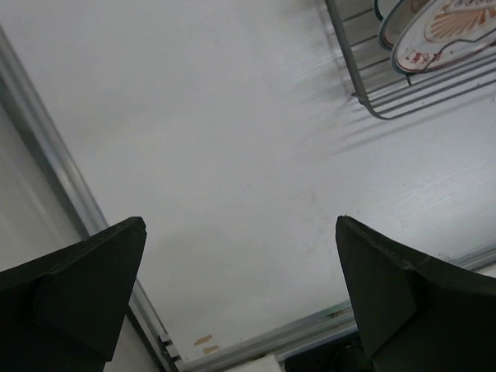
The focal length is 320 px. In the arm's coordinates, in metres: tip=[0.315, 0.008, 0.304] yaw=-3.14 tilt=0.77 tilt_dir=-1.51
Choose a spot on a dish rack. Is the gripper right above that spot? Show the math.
Dish rack: pixel (391, 95)
Going straight down, the gripper lands at: (260, 174)
Offset right in the image ≈ 0.171 m
Offset up in the image ≈ 0.103 m
Image right, in the arm's axes = (cos(yaw), sin(yaw)) = (cos(-3.14), sin(-3.14)) = (-1.000, -0.002)
Image up, in the arm's axes = (-sin(yaw), cos(yaw)) = (0.002, -1.000)
Move = offset right · image right + offset up · image up = 0.171 · (-1.000, -0.002) + 0.103 · (0.002, -1.000) = (-0.171, -0.103) m
Goal = tip + move = (0.315, 0.008) + (-0.171, -0.103) = (0.144, -0.095) m
Distance to move = √((-0.171)² + (-0.103)²) = 0.200 m
Lined up (within 0.02 m)? 0.200 ≥ 0.02, so no
